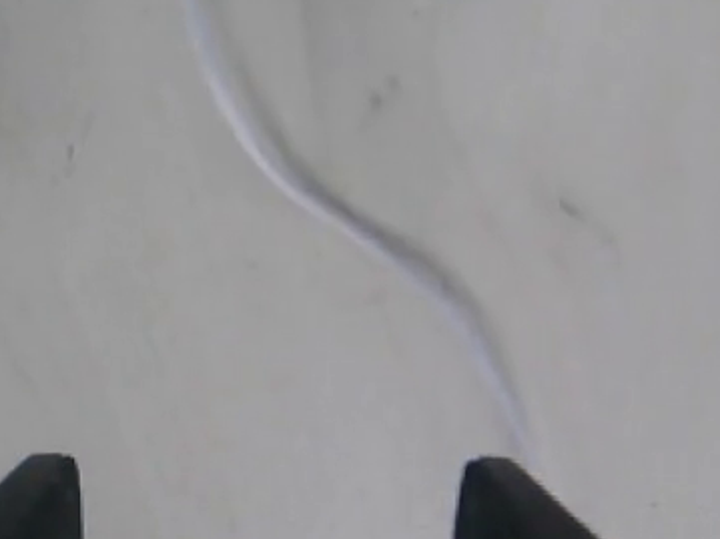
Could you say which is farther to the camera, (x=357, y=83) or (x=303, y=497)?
(x=303, y=497)

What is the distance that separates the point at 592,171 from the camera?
0.146 meters

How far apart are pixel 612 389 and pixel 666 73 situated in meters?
0.049

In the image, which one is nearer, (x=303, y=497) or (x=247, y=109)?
(x=247, y=109)

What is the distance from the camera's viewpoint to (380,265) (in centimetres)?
14.8

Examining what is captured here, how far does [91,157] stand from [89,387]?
0.037m

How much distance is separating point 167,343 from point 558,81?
0.069m

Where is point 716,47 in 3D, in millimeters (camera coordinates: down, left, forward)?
(-31, -49, 142)

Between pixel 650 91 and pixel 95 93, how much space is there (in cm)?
7.8

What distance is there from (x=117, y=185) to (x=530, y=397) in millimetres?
71

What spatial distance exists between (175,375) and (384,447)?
3.5cm

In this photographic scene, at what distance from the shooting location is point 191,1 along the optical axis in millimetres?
133

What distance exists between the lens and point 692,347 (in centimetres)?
15.7

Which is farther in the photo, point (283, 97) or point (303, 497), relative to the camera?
point (303, 497)

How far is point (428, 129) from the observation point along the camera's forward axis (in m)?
0.142

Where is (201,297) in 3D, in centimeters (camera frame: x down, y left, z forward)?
(0.4, 2.4, 14.8)

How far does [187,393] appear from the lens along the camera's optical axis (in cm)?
15.3

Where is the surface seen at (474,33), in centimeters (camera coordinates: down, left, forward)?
(-3.3, -1.6, 13.8)

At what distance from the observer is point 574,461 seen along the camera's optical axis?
0.162 meters

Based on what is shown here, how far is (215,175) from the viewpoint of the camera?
14.2 cm

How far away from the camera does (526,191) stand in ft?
0.480
